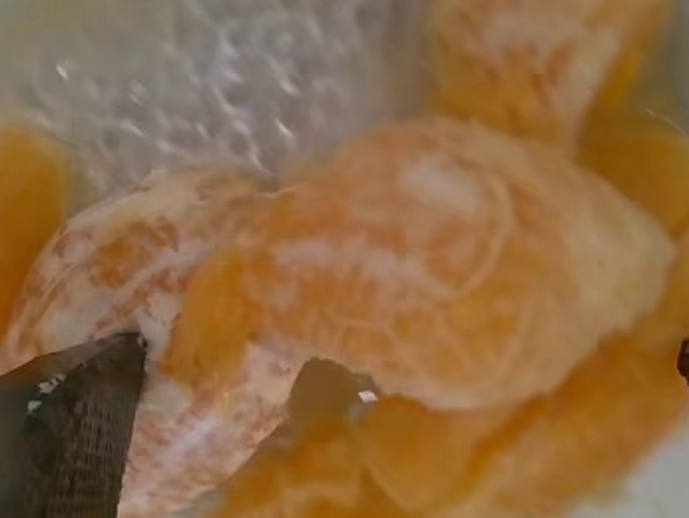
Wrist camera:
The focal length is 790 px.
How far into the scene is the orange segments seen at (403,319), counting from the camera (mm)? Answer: 80 millimeters
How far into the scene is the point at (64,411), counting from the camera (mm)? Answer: 75 millimeters
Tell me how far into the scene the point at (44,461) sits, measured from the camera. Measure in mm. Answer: 67 millimeters
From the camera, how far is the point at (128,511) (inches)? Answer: 4.1 inches
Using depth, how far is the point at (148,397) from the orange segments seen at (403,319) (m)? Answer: 0.037 meters
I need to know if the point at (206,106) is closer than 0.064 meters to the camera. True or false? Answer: false
